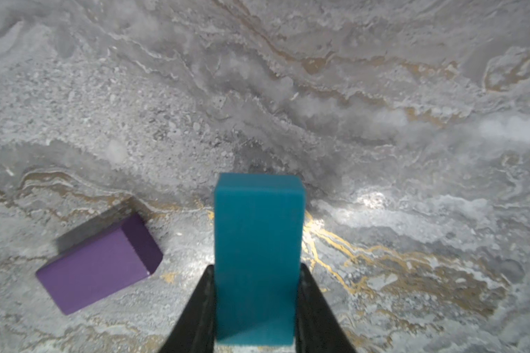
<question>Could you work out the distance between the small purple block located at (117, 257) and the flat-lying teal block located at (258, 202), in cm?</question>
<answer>~9.5 cm</answer>
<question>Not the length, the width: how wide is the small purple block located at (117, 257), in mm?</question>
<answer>~31 mm</answer>
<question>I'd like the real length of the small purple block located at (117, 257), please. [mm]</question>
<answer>~62 mm</answer>
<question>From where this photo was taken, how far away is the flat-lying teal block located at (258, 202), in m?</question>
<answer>~0.076 m</answer>
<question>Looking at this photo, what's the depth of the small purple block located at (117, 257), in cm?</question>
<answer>~12.3 cm</answer>
